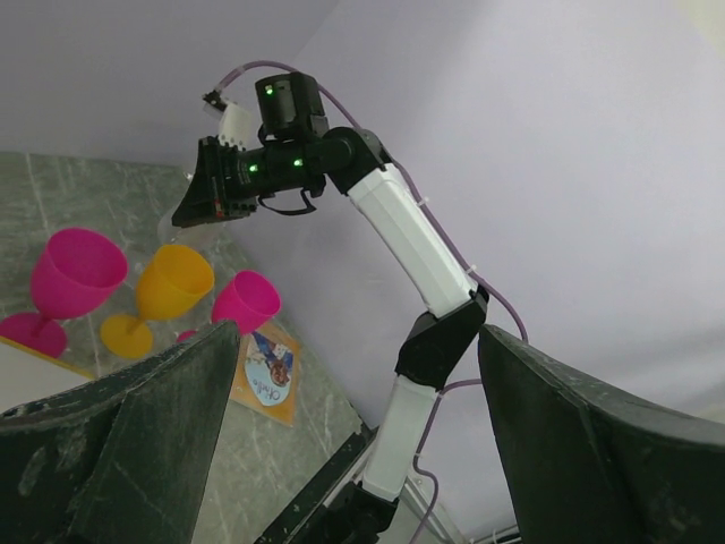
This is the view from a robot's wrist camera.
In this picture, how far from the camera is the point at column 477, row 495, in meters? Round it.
0.89 meters.
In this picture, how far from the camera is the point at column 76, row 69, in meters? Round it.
0.65 meters.
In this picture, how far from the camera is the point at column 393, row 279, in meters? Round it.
0.89 meters.
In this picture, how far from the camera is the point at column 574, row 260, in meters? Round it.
0.77 meters.
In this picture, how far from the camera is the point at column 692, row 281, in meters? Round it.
0.72 meters.
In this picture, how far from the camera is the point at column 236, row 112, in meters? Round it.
0.56 meters.
